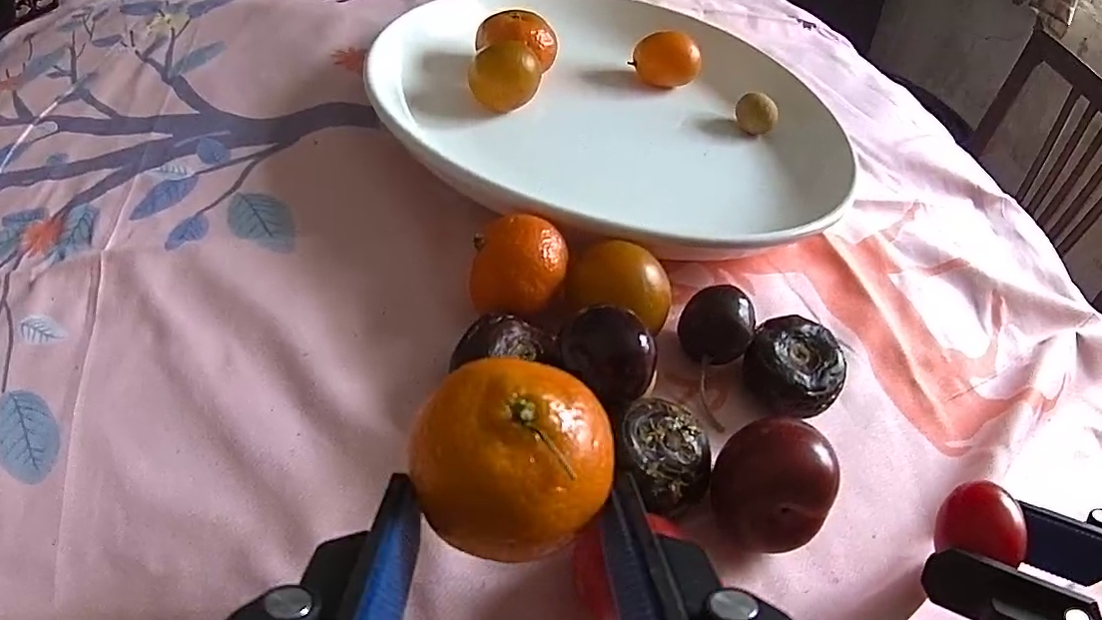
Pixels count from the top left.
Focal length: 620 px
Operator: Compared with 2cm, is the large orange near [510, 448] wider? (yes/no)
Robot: Yes.
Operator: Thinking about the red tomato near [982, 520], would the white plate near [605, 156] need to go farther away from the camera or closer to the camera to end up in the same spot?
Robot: closer
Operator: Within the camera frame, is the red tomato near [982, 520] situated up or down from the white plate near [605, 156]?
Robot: down
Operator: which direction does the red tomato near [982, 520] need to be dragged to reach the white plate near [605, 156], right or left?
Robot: left
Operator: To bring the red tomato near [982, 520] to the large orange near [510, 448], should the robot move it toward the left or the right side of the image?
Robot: left
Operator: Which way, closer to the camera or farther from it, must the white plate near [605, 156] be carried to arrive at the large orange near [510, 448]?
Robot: closer
